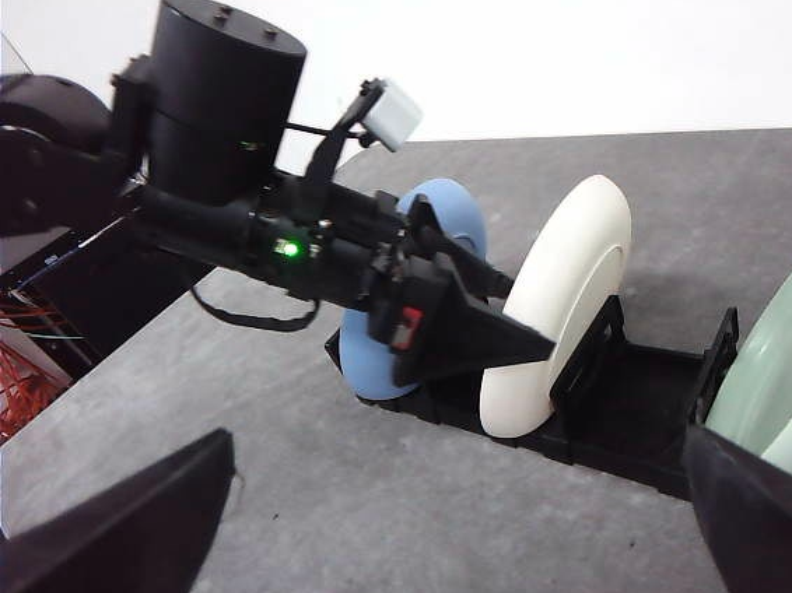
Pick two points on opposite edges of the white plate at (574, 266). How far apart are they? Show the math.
Physical size ≈ 18.1 cm
Opposite edges: (486, 432), (618, 188)
Apparent size = √((618 − 486)² + (432 − 188)²) = 277 px
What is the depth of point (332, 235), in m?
0.33
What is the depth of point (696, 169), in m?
0.71
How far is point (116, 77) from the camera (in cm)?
28.0
